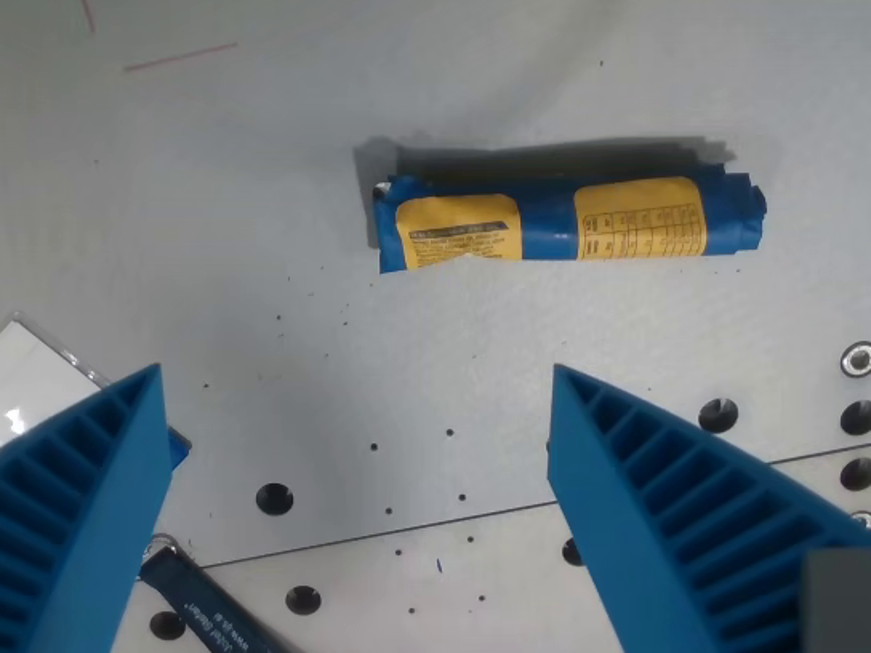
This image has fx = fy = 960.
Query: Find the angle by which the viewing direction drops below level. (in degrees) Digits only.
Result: 67
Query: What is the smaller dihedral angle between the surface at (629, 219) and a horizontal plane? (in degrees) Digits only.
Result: 25
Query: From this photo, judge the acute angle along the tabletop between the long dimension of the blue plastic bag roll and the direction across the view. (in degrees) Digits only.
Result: 3
